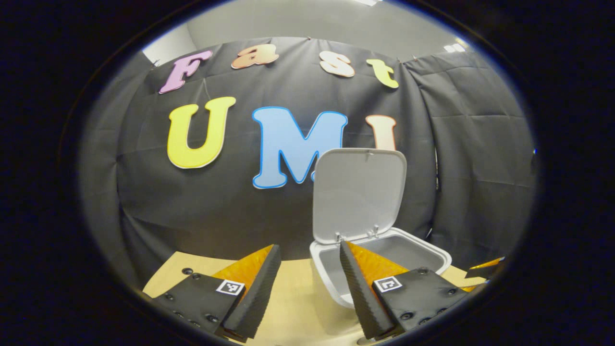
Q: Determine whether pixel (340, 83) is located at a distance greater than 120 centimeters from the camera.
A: No
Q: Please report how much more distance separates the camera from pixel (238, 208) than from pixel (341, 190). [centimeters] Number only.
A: 25.5
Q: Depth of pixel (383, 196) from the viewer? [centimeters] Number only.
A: 30.0
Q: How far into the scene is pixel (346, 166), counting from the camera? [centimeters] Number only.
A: 26.5
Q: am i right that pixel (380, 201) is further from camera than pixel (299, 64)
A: No
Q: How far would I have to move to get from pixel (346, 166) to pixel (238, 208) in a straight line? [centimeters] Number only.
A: 44.8
